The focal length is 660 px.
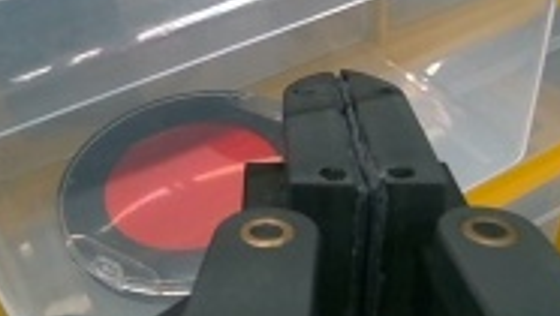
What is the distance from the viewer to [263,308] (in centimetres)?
6.5

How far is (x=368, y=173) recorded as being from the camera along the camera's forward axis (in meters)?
0.088

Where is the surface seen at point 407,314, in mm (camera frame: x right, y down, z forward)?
(17, 21, 90)

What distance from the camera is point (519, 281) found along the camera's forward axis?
0.223 feet

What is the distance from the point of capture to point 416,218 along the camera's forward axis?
3.37 inches

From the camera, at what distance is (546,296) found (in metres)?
0.066

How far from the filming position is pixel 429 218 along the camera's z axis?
86mm

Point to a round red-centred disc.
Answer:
(179, 188)

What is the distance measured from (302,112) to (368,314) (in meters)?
0.036

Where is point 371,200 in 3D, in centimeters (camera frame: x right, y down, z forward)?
(1.2, 0.5, 8.5)

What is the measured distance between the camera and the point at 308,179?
86 millimetres

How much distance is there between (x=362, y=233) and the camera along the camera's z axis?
0.086m
